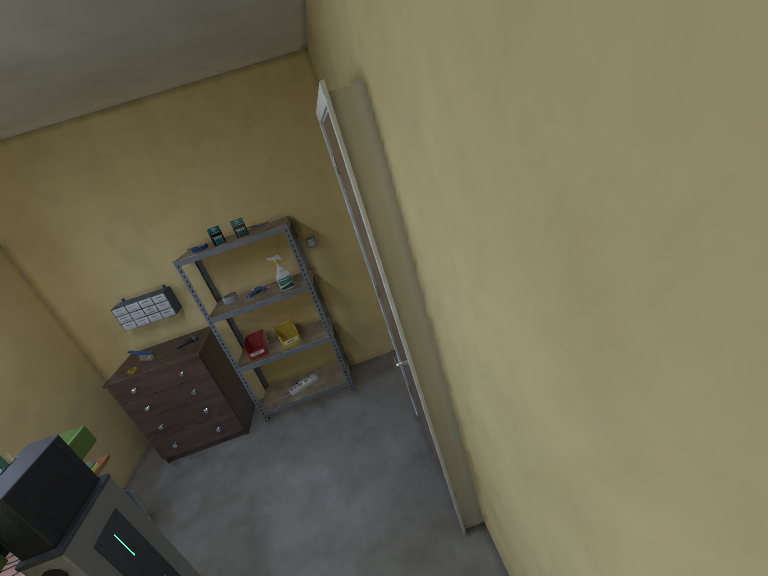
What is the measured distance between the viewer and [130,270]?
104.11 inches

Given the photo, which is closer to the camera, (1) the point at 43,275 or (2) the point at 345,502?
(2) the point at 345,502

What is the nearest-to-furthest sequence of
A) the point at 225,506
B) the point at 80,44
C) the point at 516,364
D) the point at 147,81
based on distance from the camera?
the point at 516,364
the point at 80,44
the point at 147,81
the point at 225,506

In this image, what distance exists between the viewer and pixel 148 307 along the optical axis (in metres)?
2.636

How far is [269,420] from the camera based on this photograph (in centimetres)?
295.1

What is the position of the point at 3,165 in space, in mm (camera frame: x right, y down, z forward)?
(-2465, -794, 2268)

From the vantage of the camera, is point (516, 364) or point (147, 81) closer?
point (516, 364)

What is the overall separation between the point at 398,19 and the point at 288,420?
289.8cm

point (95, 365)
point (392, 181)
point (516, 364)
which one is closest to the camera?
point (516, 364)

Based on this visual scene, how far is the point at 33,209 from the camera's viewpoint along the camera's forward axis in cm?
238.7

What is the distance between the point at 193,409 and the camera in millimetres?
2678

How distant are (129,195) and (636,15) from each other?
3.020m

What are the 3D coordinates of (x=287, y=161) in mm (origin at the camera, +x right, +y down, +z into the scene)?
(-710, -931, 2576)

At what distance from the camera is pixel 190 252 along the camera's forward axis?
250.3 centimetres

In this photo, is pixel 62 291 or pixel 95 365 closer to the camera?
pixel 62 291

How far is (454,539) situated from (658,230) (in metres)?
2.000

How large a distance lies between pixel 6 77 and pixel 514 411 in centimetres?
222.9

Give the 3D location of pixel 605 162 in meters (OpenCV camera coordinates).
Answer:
(0.163, -0.092, 0.257)

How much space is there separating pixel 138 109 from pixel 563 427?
293.1 cm

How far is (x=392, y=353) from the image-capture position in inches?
59.77

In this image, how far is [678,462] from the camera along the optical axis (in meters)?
0.289

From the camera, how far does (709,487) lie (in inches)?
10.48

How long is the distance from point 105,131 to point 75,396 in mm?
1907
